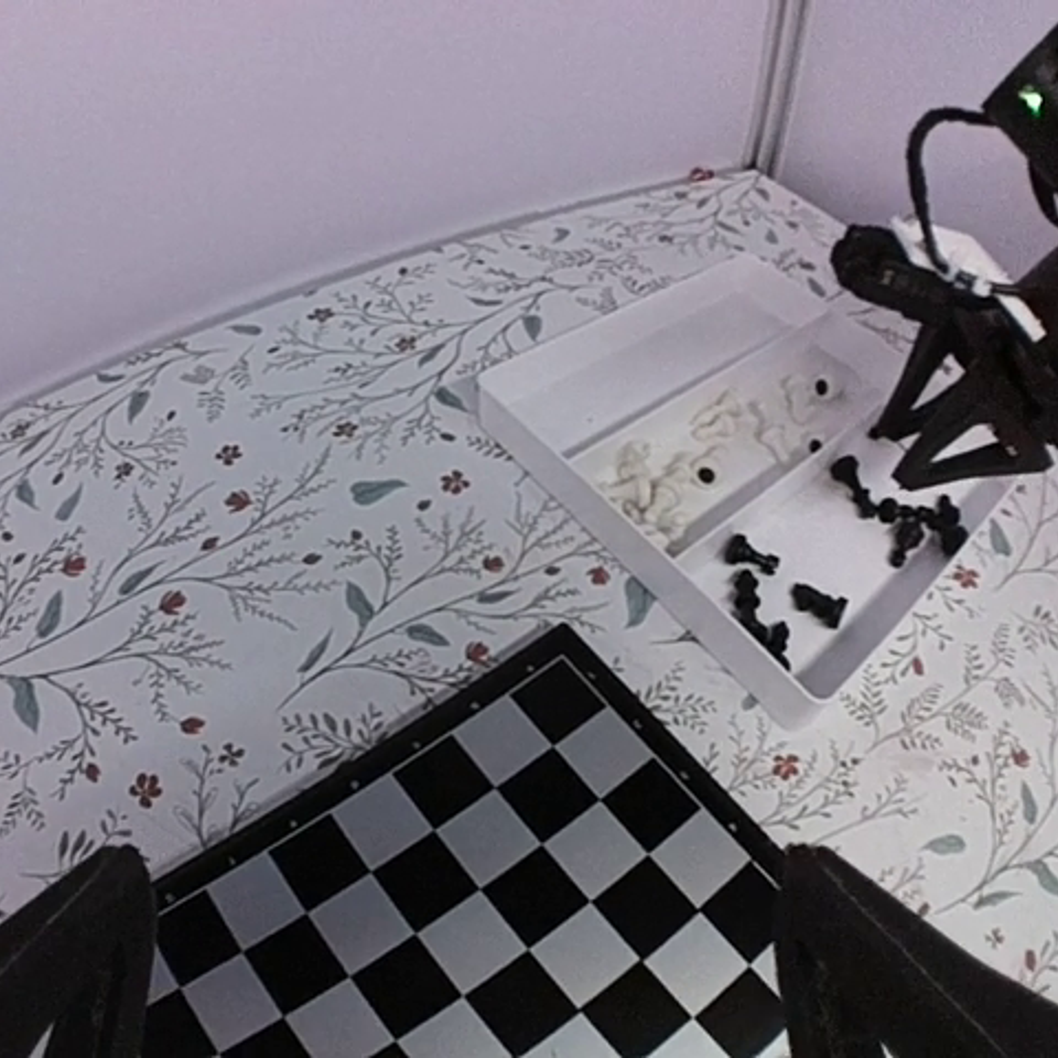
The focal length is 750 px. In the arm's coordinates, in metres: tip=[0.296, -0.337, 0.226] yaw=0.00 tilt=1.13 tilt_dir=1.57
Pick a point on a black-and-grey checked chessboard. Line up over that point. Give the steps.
Black-and-grey checked chessboard: pixel (523, 880)
Spot straight below the gripper: (461, 987)
Error right in the picture: about 0.025 m
Error up in the picture: about 0.044 m
Picture right, in the arm's axes = (cos(yaw), sin(yaw)) = (cos(0.00), sin(0.00)) = (1.000, 0.000)
Picture up, in the arm's axes = (-sin(yaw), cos(yaw)) = (0.000, 1.000)
Move = error right * picture right + error up * picture up = 0.025 * (1.000, 0.000) + 0.044 * (0.000, 1.000) = (0.025, 0.044) m
Target = tip + move = (0.296, -0.337) + (0.025, 0.044) = (0.321, -0.293) m
Length of the move = sqrt(0.025^2 + 0.044^2) = 0.051 m
Lined up already (within 0.02 m)? 0.051 >= 0.02, so no
